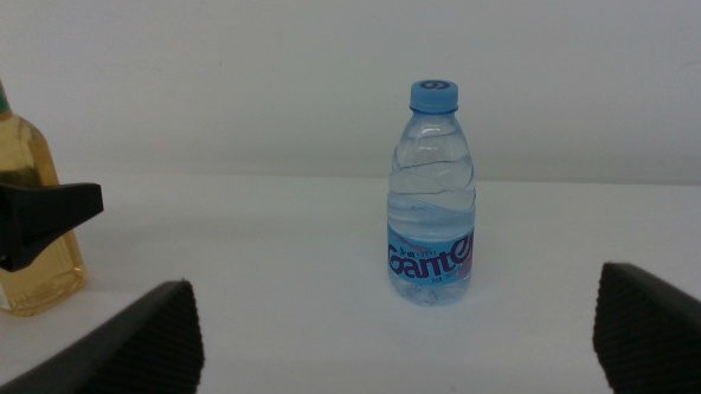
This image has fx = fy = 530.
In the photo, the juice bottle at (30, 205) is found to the left of the gripper.
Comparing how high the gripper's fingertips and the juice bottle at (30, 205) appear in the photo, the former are lower.
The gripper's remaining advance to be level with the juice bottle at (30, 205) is 0.21 metres.
